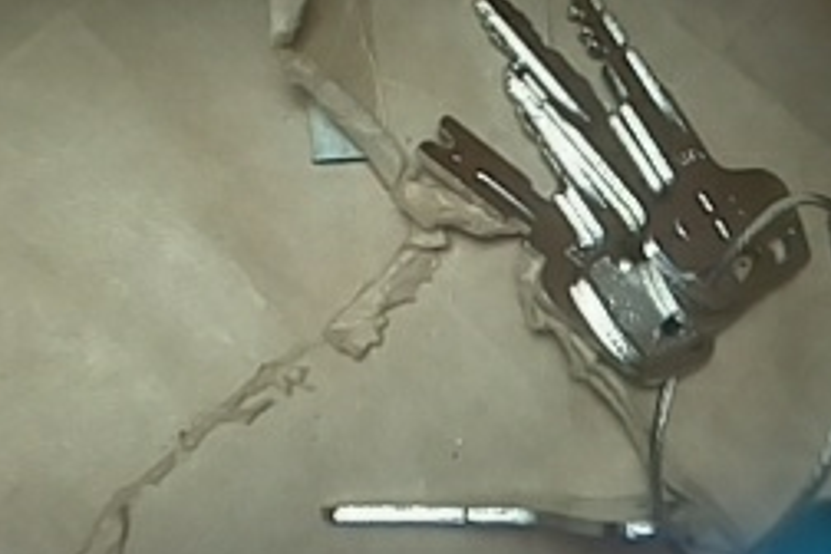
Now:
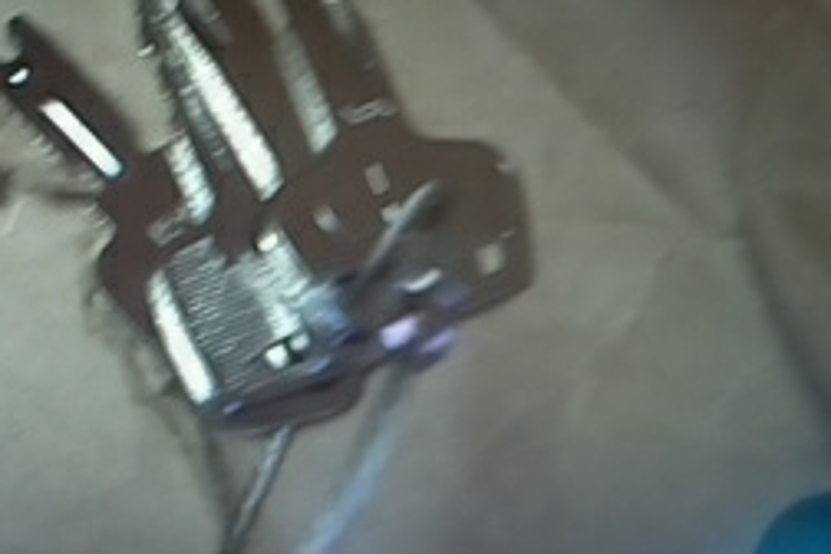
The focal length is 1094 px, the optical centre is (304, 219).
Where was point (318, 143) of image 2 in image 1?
[658, 183]
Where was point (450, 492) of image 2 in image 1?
[783, 411]
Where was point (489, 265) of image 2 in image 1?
[779, 254]
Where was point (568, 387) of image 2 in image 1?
out of view
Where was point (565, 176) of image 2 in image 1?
[820, 184]
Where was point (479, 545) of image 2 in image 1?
[809, 445]
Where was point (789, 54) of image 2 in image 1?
out of view
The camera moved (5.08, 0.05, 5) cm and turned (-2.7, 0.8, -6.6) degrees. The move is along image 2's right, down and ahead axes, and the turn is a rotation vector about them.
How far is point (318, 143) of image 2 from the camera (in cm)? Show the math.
In image 1: (658, 183)
Lens distortion: small
Without the rotation = (658, 183) rotated by (2.7, -0.8, 6.6) degrees = (647, 172)
Disparity in x = 647 - 318 = 329 px
Pixels from centre = 647 - 304 = 343 px
Depth = (focal length * move right - pixels from centre * move ahead) / disparity = (1094 * 5.08 - 343 * 5) / 329 = (5557.52 - 1715) / 329 = 3842.52 / 329 = 11.7 cm
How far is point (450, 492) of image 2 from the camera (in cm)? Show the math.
In image 1: (783, 411)
Lens distortion: small
Without the rotation = (783, 411) rotated by (2.7, -0.8, 6.6) degrees = (739, 409)
Disparity in x = 739 - 450 = 289 px
Pixels from centre = 739 - 304 = 435 px
Depth = (focal length * move right - pixels from centre * move ahead) / disparity = (1094 * 5.08 - 435 * 5) / 289 = (5557.52 - 2175) / 289 = 3382.52 / 289 = 11.7 cm
